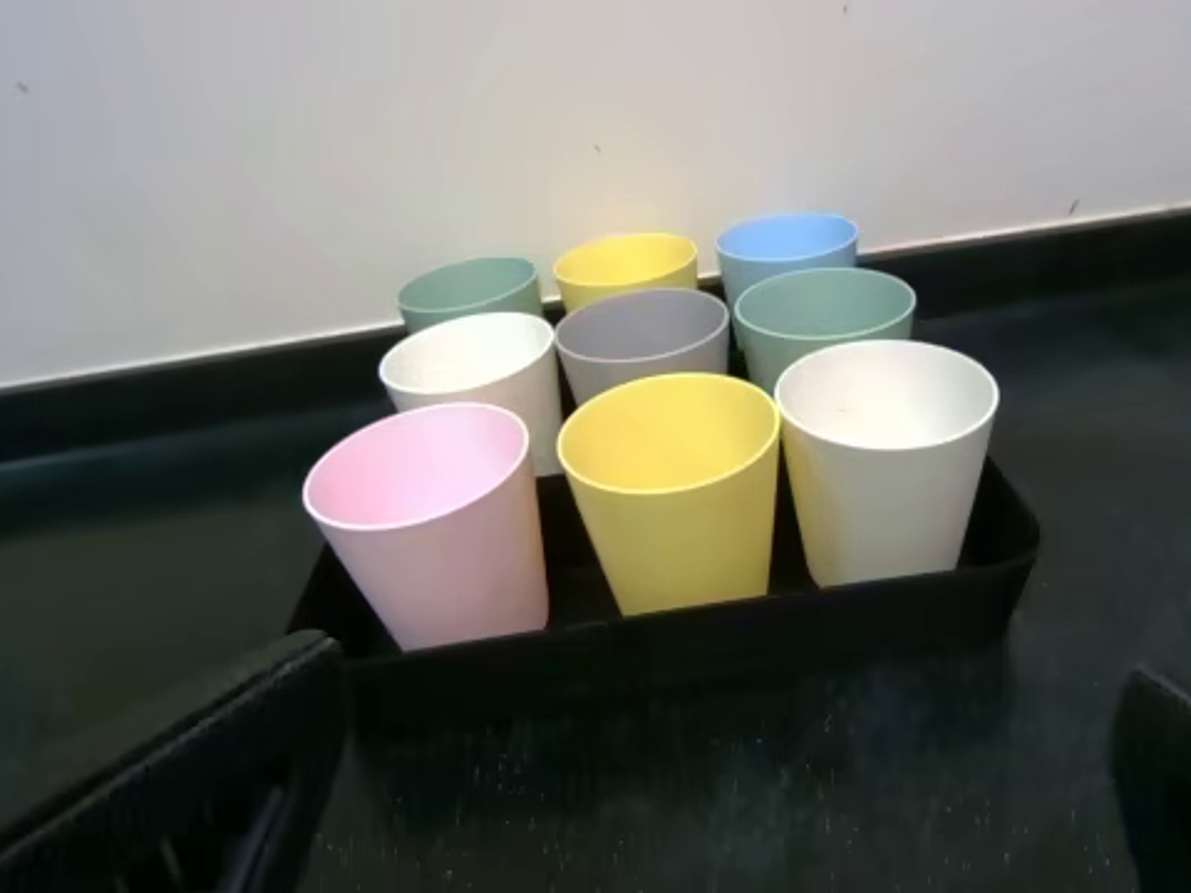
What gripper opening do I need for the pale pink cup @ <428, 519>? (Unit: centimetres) 6.8
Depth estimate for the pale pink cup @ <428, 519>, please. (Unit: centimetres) 23.8
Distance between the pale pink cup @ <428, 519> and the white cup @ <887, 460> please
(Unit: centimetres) 13.8
